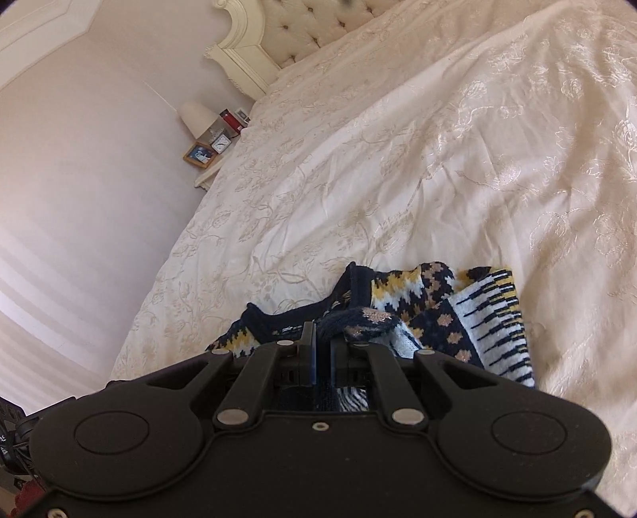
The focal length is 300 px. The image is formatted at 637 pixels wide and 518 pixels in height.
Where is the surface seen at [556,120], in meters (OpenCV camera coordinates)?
(0.305, -0.185, 0.261)

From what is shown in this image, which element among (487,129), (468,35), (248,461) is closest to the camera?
(248,461)

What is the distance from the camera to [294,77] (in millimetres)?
1111

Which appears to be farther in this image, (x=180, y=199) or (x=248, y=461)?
(x=180, y=199)

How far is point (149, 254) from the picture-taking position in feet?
4.664

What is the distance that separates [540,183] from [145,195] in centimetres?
176.1

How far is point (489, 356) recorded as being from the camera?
0.646ft

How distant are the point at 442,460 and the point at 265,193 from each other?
2.257 feet

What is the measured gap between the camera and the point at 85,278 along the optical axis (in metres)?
1.098

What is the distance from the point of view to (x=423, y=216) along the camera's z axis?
12.60 inches

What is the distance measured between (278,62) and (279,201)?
3.968 ft

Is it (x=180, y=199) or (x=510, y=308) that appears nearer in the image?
(x=510, y=308)

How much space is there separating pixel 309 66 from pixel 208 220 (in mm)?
808

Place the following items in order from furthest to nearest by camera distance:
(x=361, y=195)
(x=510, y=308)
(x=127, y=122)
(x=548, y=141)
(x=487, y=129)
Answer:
(x=127, y=122) → (x=361, y=195) → (x=487, y=129) → (x=548, y=141) → (x=510, y=308)

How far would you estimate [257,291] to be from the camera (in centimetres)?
42.2

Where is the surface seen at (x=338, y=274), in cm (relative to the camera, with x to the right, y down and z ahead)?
(2.0, 1.3, 35.9)

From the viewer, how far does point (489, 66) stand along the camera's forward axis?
0.394m

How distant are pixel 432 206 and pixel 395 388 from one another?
0.288 meters

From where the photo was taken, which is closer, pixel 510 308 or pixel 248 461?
pixel 248 461

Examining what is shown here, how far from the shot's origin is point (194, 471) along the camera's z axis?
0.040 m

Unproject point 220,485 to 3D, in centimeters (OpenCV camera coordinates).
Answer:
(-1.7, 3.7, 3.8)

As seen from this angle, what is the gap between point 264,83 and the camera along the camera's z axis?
56.82 inches

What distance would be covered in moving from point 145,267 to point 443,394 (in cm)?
164.7
